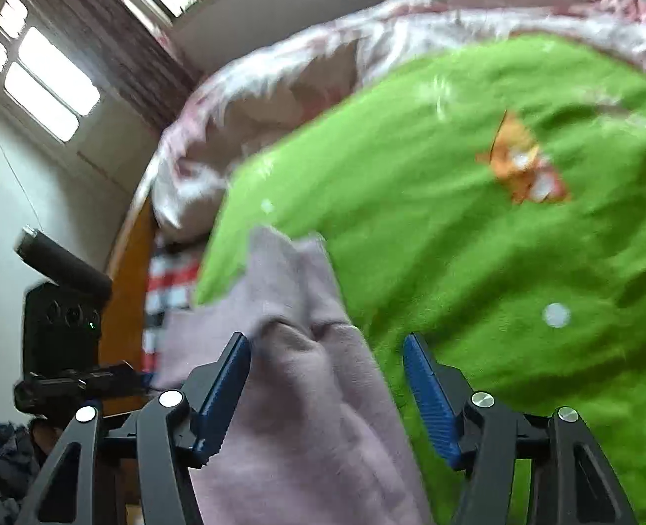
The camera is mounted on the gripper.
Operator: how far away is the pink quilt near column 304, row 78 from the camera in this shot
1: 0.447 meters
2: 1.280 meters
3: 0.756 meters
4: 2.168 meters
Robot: 1: 0.447 meters
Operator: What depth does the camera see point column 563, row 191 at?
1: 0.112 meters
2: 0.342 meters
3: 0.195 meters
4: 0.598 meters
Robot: 1: 0.112 meters
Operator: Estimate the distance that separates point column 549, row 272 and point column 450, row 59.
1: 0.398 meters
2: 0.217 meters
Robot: 2: 0.217 meters
